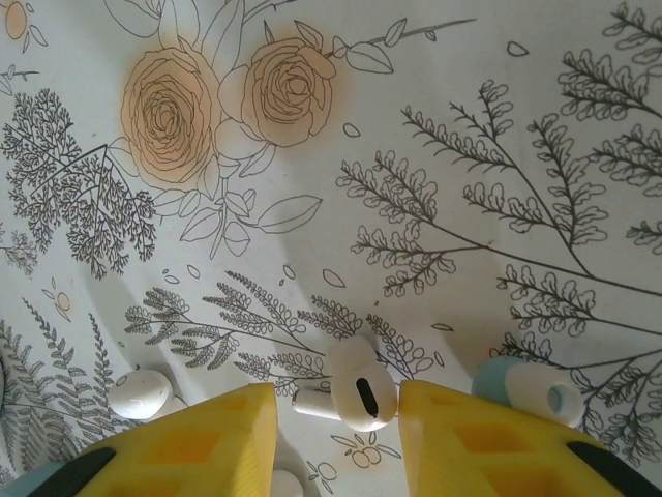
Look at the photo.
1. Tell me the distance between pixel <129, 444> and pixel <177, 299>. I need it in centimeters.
6.9 centimeters
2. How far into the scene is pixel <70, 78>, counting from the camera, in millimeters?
134 millimeters
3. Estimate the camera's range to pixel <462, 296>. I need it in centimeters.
9.1 centimeters
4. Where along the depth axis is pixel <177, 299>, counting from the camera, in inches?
5.1 inches
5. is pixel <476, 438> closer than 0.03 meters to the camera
No
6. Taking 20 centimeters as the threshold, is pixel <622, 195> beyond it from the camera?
No
